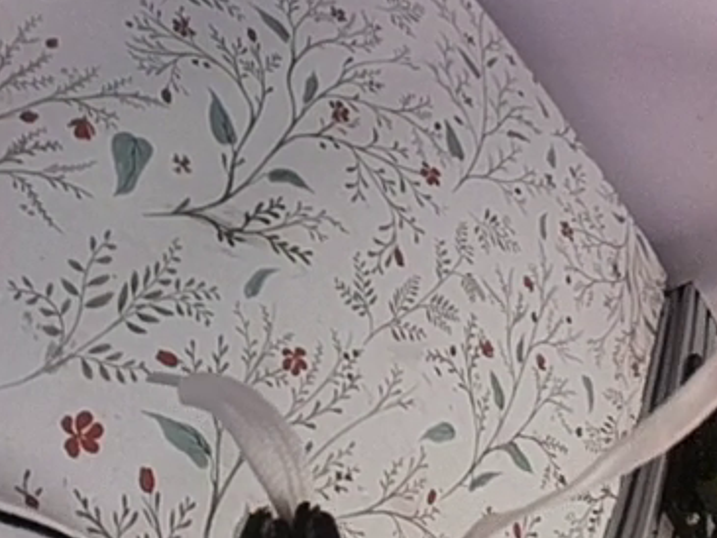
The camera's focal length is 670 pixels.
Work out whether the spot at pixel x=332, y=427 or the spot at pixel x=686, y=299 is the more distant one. spot at pixel x=686, y=299
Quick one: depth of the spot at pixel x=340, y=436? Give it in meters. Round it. 0.30
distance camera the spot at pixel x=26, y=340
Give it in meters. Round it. 0.22
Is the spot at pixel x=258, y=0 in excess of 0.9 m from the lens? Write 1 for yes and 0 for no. 0
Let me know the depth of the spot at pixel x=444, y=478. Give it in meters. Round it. 0.33
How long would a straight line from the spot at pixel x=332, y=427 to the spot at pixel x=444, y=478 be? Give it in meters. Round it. 0.07
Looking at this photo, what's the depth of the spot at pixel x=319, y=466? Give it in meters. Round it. 0.28
